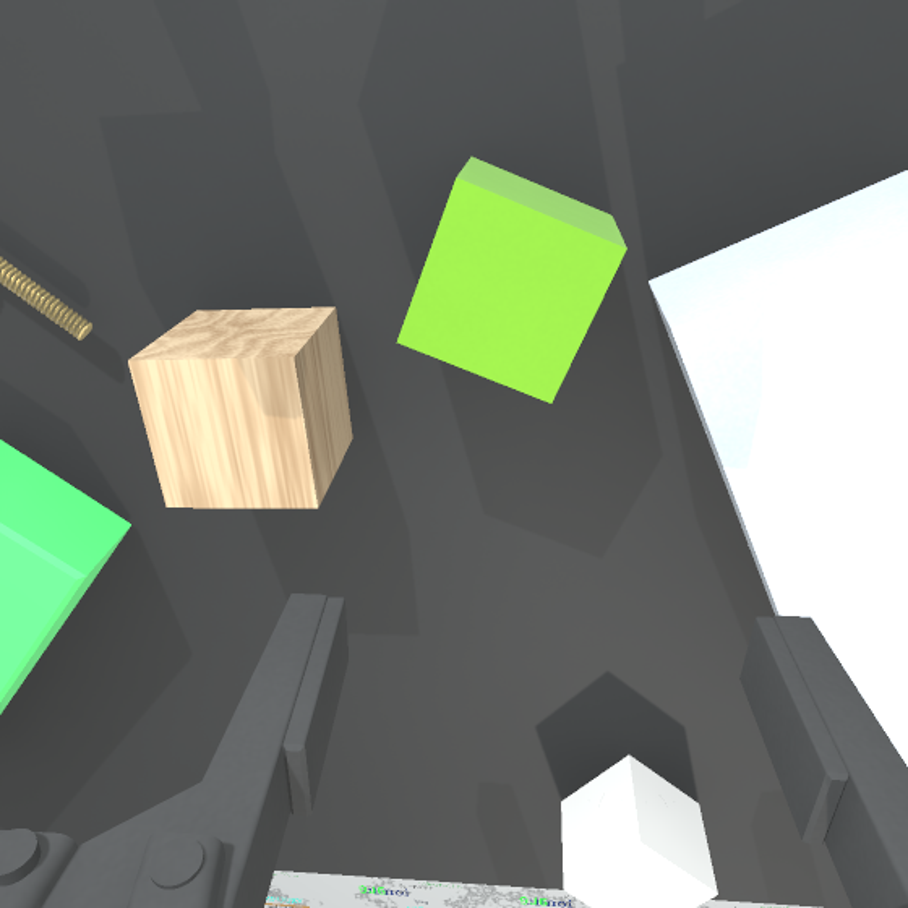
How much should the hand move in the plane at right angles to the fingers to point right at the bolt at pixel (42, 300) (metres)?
Left: 0.088m and up: 0.033m.
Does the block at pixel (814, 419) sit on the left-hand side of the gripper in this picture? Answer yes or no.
No.
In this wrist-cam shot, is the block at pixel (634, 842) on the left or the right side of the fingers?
Right.
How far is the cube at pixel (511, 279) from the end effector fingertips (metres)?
Approximately 0.050m.
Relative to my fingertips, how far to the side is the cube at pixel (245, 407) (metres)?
Left: 0.046m.
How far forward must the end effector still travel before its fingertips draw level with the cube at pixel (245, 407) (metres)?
Approximately 0.024m.
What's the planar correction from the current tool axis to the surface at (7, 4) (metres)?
Left: 0.085m and up: 0.079m.
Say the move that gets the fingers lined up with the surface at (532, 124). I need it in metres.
Left: 0.003m and up: 0.062m.
